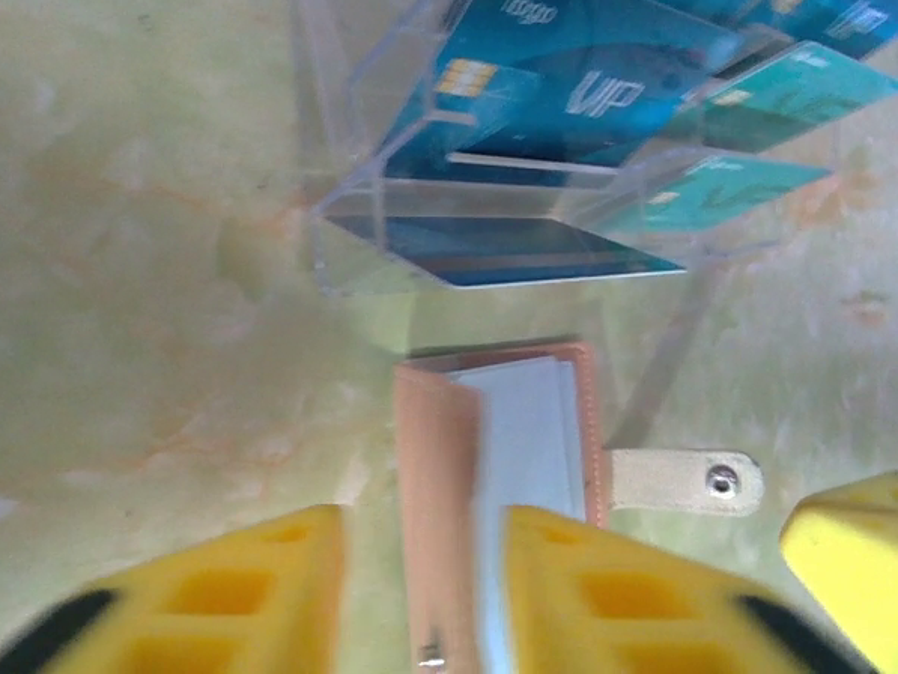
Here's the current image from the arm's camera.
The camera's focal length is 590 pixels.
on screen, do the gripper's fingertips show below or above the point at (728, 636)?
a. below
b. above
b.
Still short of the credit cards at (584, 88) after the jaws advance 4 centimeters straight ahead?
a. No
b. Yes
b.
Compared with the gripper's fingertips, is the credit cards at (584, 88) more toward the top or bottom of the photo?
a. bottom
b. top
b.
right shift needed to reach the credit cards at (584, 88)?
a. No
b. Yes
b.
